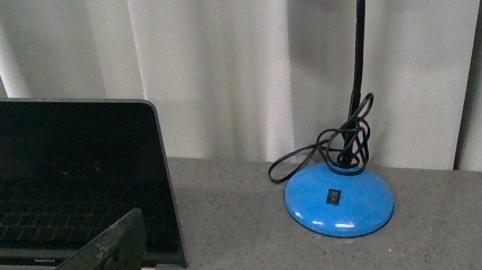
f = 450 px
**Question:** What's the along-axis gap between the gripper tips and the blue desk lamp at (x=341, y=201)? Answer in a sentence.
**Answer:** The forward offset of the blue desk lamp at (x=341, y=201) from the gripper's fingertips along the approach axis is 13.2 inches.

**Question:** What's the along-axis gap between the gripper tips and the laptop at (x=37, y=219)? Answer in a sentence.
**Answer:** The forward offset of the laptop at (x=37, y=219) from the gripper's fingertips along the approach axis is 9.6 inches.

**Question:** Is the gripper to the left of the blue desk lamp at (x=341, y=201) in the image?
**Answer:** Yes.

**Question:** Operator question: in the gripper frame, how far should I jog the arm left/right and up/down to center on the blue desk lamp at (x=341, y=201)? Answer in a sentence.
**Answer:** The sideways and vertical offset from the gripper's axis to the blue desk lamp at (x=341, y=201) is 2.4 inches to the right and 10.9 inches down.

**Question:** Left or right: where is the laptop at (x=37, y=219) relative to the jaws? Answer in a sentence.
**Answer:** With the gripper as reference, the laptop at (x=37, y=219) sits to the left.

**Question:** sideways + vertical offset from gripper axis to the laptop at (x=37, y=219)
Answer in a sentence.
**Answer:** To line the gripper up with the laptop at (x=37, y=219) in its own frame, it should move 9.6 inches to the left and 8.8 inches down.

